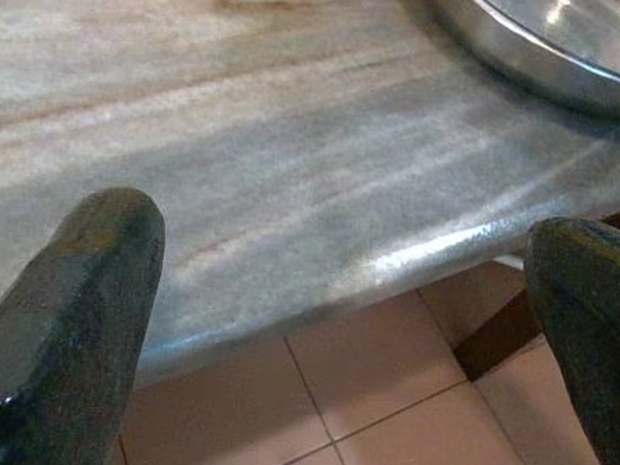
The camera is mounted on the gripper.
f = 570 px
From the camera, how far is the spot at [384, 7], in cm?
Roughly 22.2 cm.

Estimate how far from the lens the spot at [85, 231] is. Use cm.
Roughly 8.0 cm.

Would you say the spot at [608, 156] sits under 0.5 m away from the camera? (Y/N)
Y.

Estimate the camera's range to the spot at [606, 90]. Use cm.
Roughly 19.8 cm.

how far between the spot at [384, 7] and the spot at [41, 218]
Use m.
Roughly 0.155 m.

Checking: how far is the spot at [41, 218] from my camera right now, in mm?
Roughly 135 mm.

